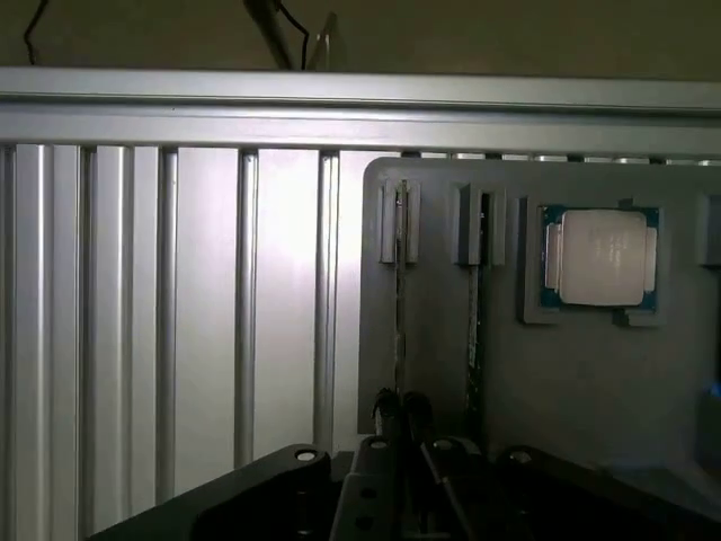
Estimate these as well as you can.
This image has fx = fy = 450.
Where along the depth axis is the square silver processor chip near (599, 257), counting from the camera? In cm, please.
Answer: about 19.3 cm
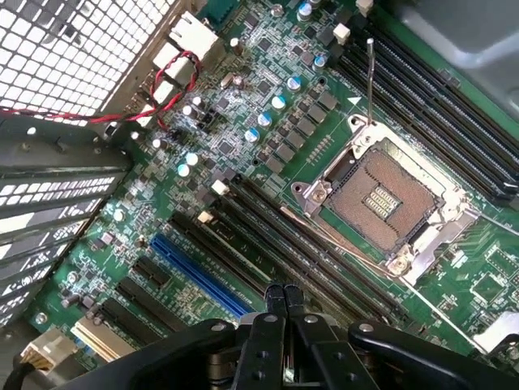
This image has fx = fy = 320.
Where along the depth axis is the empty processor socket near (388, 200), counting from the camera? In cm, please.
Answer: about 20.6 cm
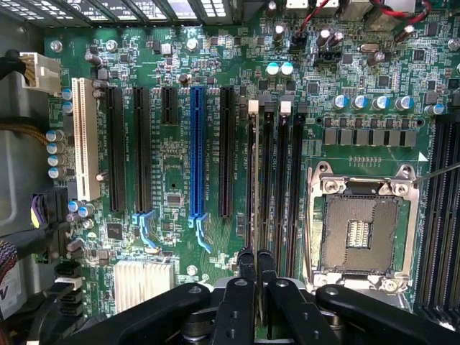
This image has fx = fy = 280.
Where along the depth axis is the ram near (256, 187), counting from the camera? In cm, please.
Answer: about 19.7 cm
